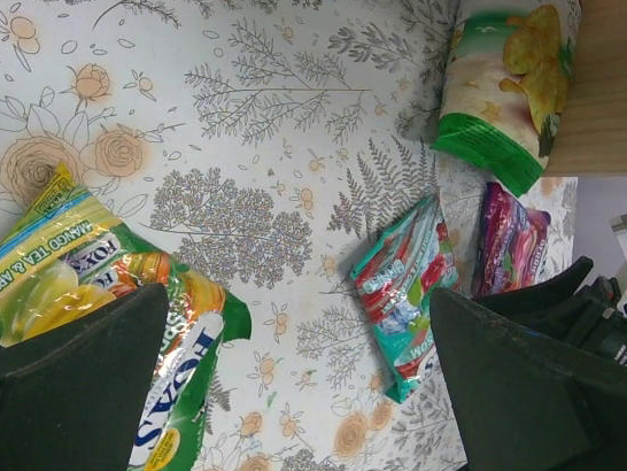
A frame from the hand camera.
larger snack bag in frame - 1
pixel column 78, row 164 or pixel column 316, row 159 nearer camera - Pixel column 78, row 164
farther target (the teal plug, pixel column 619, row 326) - Not found
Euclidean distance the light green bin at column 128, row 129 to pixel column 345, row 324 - Not in view
pixel column 52, row 18 distance from viewpoint - 23 centimetres
distance from camera to the purple bag - 51 centimetres
